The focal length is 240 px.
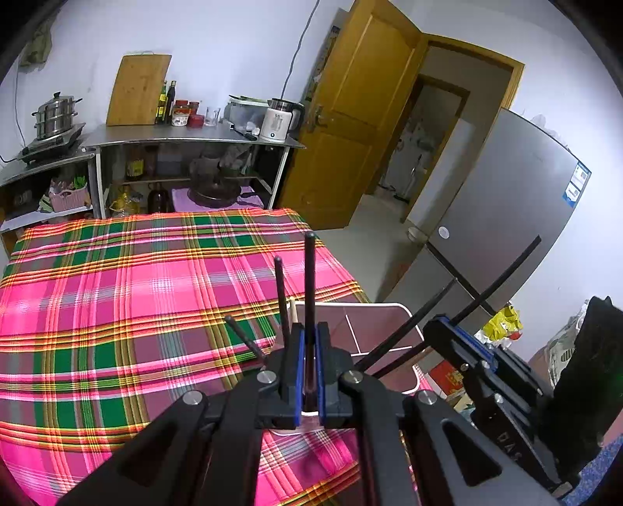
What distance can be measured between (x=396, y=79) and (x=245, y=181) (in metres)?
1.315

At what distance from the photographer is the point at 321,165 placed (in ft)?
4.943

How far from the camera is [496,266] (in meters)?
0.763

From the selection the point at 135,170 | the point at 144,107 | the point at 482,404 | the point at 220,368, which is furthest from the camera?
the point at 135,170

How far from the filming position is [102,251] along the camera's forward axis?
0.319m

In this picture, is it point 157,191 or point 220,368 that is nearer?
point 220,368

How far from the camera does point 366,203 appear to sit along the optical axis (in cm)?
290.4

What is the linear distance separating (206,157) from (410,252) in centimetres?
205.6

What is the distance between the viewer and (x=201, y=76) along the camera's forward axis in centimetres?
95.1

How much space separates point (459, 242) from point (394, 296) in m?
0.468

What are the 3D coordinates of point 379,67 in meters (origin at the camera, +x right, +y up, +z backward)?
(0.465, 1.304, -1.104)

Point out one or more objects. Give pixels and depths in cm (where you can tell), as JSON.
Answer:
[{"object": "single black chopstick", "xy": [310, 280]}, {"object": "grey fridge", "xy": [506, 202], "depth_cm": 68.2}, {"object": "plaid tablecloth", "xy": [117, 296], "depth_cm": 27.2}, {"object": "cutting board", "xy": [138, 90]}, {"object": "steamer pot", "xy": [57, 115]}, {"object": "white kettle", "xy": [278, 121], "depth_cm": 104.2}]

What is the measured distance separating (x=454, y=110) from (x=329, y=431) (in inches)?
133.07

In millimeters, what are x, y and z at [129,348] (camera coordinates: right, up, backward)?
(-228, -103, -231)

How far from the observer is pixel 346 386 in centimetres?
7.5

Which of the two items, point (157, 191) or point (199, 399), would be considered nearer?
point (199, 399)

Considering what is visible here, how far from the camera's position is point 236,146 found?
129.5 cm

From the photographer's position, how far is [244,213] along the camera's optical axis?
0.554 metres
